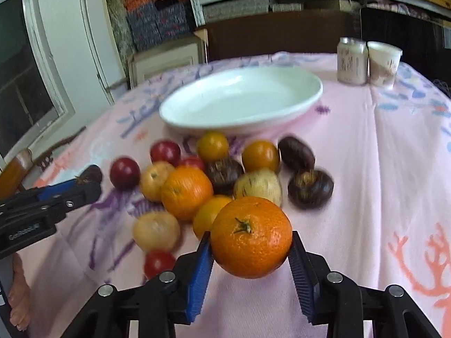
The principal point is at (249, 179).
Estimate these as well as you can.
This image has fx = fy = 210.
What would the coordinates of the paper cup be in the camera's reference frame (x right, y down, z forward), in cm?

(24.5, -23.3, 28.6)

